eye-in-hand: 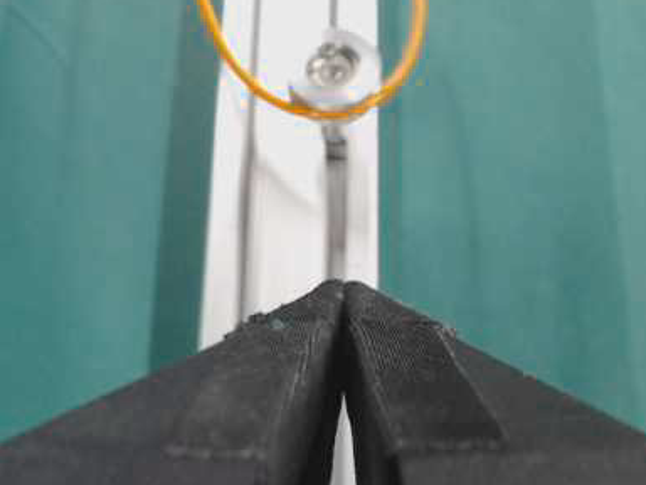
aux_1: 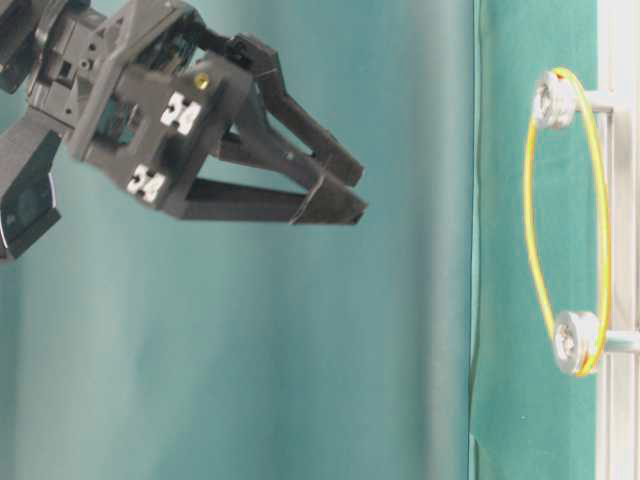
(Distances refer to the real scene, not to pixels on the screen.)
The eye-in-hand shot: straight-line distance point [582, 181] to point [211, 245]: 14.3 cm
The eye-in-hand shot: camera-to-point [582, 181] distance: 40.8 cm
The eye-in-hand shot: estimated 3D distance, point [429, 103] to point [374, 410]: 36.2 cm
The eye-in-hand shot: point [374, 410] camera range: 7.4 cm
